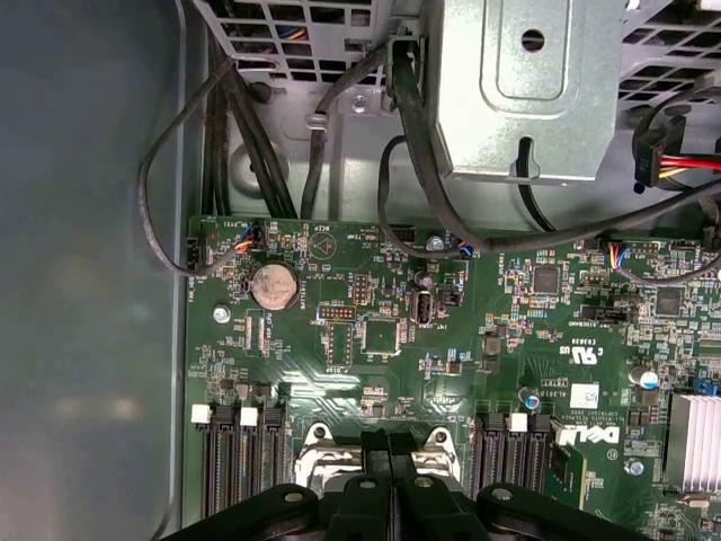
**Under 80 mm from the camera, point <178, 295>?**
No

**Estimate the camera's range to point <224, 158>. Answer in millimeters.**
212 mm

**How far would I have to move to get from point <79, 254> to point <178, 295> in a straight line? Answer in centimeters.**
7.1 cm

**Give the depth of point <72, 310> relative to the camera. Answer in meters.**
0.123 m

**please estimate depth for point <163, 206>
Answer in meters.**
0.178 m

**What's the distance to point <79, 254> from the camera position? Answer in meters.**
0.126 m

